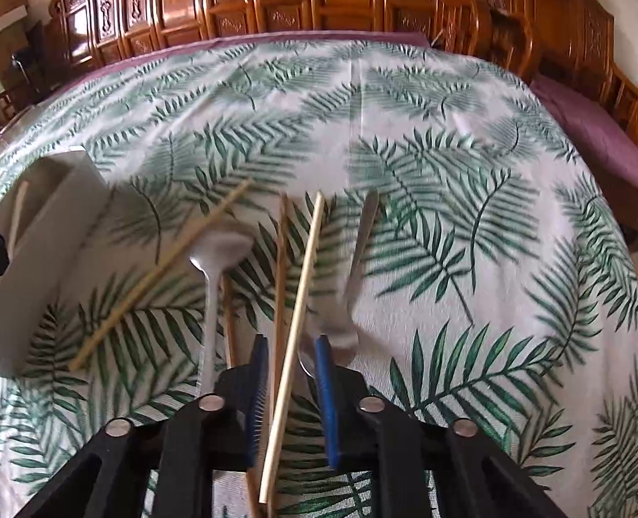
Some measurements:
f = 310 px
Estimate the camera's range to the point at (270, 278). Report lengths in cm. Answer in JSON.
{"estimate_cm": 18.2}
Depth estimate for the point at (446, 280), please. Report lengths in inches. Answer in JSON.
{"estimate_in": 7.0}
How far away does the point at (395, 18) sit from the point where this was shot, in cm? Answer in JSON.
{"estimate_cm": 83.3}
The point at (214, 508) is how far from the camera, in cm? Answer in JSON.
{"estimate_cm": 10.6}
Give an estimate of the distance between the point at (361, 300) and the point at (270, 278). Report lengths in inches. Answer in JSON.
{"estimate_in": 2.2}
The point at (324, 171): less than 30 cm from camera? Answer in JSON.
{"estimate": true}
